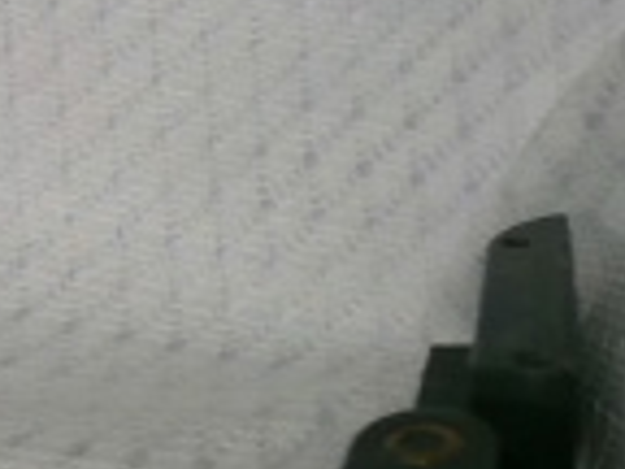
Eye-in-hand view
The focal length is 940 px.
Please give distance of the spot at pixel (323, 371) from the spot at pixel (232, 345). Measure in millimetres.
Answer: 13 mm
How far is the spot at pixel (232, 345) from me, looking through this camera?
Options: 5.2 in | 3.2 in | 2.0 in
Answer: 5.2 in
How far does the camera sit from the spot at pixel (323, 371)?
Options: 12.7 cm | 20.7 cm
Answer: 12.7 cm
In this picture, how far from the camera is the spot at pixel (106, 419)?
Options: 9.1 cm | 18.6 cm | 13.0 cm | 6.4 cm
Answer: 13.0 cm
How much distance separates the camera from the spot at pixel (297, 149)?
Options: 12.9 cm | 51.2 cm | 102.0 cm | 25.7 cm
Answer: 12.9 cm
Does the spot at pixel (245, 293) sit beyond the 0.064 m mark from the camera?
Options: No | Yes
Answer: Yes
